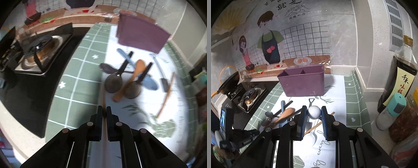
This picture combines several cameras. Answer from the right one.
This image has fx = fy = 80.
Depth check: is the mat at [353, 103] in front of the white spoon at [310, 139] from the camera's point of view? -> no
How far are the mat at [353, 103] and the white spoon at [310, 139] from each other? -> roughly 0.195 metres
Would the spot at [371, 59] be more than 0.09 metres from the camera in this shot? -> yes
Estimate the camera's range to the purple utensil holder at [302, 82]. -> Roughly 0.297 metres.
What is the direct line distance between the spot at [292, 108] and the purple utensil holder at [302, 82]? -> My estimate is 0.105 metres.
